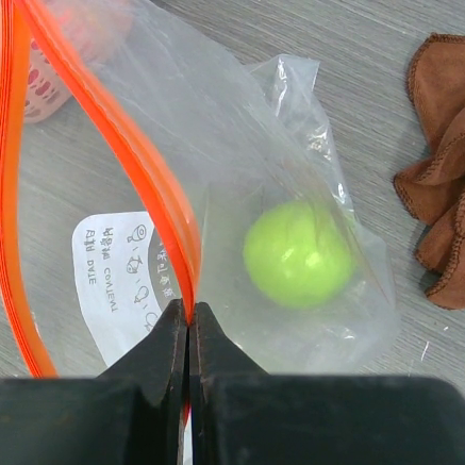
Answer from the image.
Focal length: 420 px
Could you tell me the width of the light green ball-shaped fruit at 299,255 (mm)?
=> 80 millimeters
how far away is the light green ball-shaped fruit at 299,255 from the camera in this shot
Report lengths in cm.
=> 33.2 centimeters
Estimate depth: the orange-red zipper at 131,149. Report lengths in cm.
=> 12.4 centimeters
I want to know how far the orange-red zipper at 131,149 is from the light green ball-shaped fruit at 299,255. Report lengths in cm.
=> 23.4 centimeters
